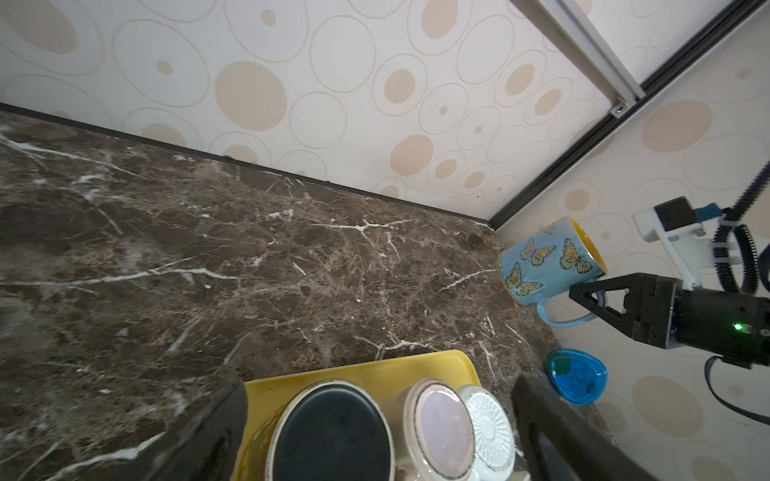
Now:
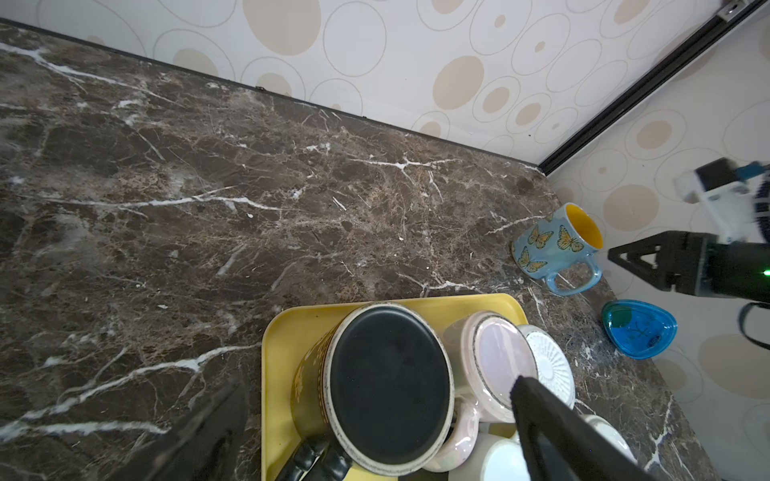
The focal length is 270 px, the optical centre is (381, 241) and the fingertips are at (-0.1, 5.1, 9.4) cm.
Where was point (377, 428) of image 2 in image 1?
out of view
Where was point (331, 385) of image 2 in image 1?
[273, 473]
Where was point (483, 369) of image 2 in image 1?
[423, 439]
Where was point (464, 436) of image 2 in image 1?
out of view
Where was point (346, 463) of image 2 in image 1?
out of view
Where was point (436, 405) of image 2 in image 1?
[377, 479]
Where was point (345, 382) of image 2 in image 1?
[288, 468]
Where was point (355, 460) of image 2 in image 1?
out of view
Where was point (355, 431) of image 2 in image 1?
out of view
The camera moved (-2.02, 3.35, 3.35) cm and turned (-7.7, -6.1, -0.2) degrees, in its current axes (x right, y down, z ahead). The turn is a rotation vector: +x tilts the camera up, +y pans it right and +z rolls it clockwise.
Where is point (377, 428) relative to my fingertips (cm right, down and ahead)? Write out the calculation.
Match in image 1: out of view, so can't triangulate
Depth by eye ≈ 16.9 cm
Right of the camera ≈ -0.3 cm
Down from the camera ≈ 11.0 cm
From the fingertips = (right, down, depth) - fingertips = (-0.3, 11.0, 16.9) - (-0.1, 5.1, 9.4) = (-0.2, 5.9, 7.5) cm
Between the fingers? no
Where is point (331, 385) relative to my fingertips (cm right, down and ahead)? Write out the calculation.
Match in image 1: (273, 473)
Lens distortion: small, but non-square pixels can throw off triangulation
Depth by eye ≈ 16.7 cm
Right of the camera ≈ -3.1 cm
Down from the camera ≈ 8.4 cm
From the fingertips = (right, down, depth) - fingertips = (-3.1, 8.4, 16.7) - (-0.1, 5.1, 9.4) = (-3.0, 3.3, 7.3) cm
Between the fingers? no
